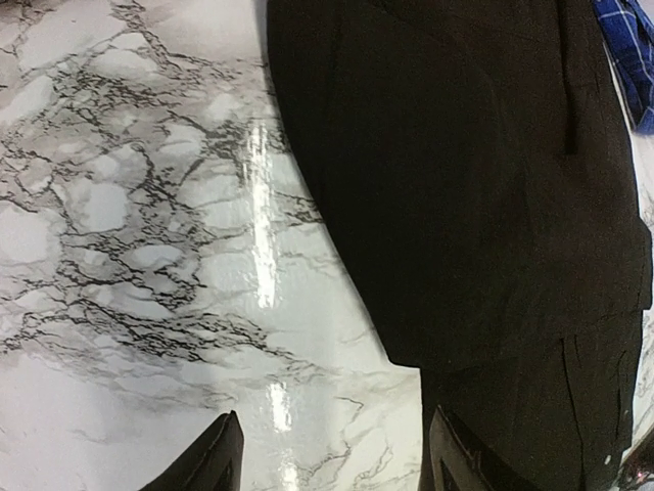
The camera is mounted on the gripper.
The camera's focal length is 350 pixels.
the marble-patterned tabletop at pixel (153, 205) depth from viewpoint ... 5.2in
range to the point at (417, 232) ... 6.2in
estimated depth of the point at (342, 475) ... 6.4in
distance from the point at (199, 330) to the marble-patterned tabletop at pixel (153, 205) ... 2.3in
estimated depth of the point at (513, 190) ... 7.4in
